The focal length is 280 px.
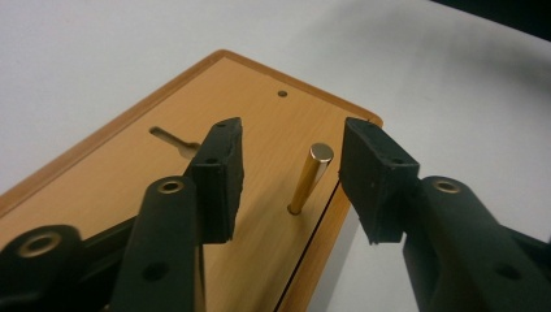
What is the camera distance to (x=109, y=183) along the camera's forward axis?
5.65 inches

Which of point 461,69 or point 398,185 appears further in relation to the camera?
point 461,69

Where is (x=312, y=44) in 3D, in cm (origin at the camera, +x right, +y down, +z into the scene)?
(3.6, -10.8, 27.2)

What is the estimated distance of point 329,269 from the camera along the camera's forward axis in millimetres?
133

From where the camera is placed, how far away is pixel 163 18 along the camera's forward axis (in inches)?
10.47

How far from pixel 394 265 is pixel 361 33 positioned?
0.255 meters

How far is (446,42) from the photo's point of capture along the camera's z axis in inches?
12.72

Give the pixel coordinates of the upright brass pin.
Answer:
[309,178]

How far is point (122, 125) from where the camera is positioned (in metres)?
0.168

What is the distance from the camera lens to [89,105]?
17.8cm

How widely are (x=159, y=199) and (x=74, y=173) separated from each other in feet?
0.356

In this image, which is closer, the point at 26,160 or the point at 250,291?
the point at 250,291

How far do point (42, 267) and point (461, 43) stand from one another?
40.9 cm

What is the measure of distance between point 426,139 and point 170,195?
0.638ft

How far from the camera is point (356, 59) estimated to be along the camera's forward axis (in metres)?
0.267

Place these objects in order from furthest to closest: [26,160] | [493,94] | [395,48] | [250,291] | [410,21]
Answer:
1. [410,21]
2. [395,48]
3. [493,94]
4. [26,160]
5. [250,291]

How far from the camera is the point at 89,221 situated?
129 mm

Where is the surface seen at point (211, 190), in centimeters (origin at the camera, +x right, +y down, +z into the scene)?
(-1.8, 0.9, 7.8)
